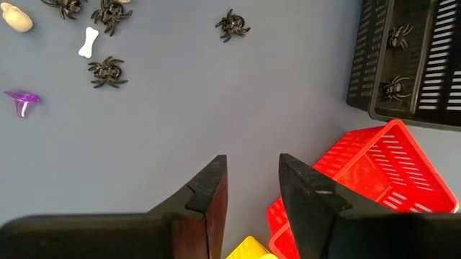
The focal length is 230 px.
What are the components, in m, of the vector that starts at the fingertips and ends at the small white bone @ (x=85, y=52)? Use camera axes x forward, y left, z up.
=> (0.089, 0.134, 0.084)
